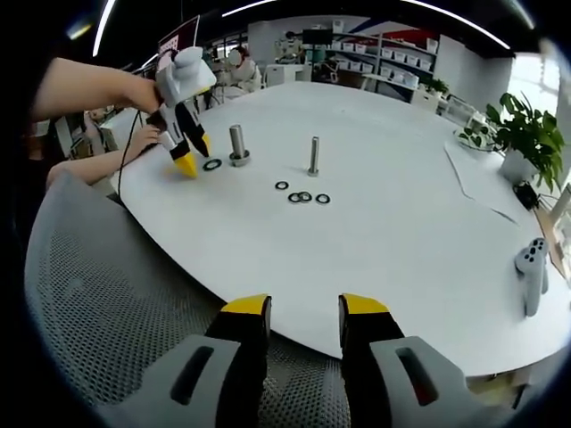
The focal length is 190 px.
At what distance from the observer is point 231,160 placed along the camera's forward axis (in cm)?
29.9

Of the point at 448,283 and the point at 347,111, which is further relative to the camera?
the point at 347,111

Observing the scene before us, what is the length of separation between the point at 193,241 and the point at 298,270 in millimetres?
128

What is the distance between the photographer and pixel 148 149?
0.399 meters

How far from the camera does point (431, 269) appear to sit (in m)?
0.169

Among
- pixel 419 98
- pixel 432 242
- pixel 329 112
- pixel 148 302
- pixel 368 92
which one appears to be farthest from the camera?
pixel 419 98

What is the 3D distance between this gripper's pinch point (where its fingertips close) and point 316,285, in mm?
41

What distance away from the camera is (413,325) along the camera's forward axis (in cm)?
13.0

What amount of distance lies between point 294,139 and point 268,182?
0.152 m

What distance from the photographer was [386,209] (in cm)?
23.3

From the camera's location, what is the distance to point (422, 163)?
1.072 feet

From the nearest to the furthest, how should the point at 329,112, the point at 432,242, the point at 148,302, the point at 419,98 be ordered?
the point at 148,302 < the point at 432,242 < the point at 329,112 < the point at 419,98

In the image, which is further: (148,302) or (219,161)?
(219,161)

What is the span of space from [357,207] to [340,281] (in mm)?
106

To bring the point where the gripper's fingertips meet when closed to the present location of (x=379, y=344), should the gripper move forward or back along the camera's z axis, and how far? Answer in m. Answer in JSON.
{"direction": "back", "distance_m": 0.071}

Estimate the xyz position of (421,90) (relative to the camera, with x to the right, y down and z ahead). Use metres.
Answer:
(2.006, -1.974, 2.035)

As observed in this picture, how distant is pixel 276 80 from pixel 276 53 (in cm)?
145.3

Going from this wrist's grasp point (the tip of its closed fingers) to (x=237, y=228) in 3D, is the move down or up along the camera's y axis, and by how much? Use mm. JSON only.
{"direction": "up", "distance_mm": 37}

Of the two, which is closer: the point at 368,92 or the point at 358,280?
the point at 358,280

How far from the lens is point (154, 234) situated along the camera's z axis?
20.2 centimetres

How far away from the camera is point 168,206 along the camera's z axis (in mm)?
240

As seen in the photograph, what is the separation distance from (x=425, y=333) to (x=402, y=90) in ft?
15.892

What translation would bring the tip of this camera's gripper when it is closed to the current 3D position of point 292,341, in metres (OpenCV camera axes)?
(-0.015, 0.052, 0.003)

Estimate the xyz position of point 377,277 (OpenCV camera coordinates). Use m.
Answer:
(0.082, 0.065, 0.169)

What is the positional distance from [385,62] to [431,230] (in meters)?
4.969

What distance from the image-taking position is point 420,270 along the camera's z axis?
17.0 cm

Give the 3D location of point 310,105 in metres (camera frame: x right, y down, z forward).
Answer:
(0.046, -0.366, 0.566)
